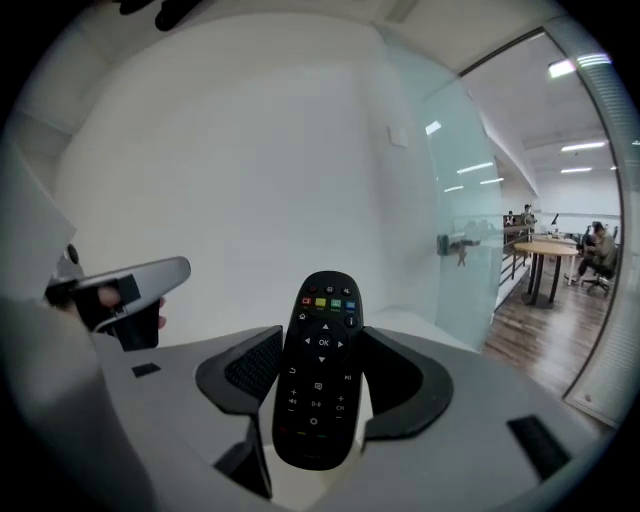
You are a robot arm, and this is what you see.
viewer distance to the black remote control @ (318, 373) = 0.087 m
camera depth of pixel (365, 284) = 0.535 m
greater camera distance (pixel (313, 194), pixel (320, 289)) = pixel (313, 194)
